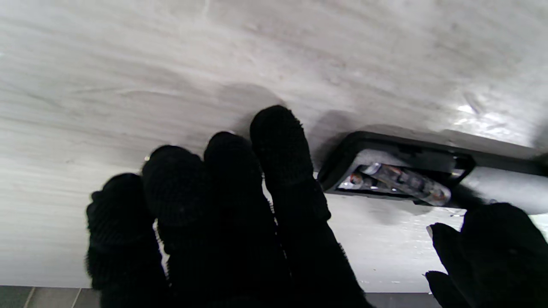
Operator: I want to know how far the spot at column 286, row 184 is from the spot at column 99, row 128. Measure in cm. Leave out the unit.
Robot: 7
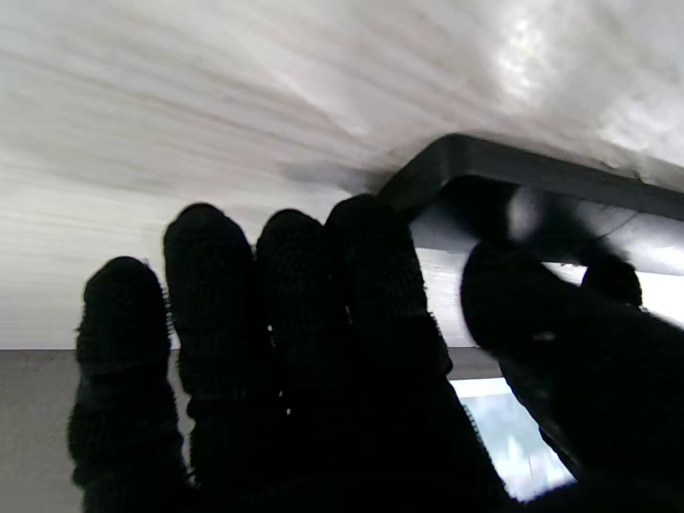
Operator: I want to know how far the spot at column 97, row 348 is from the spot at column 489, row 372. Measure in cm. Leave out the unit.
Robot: 68
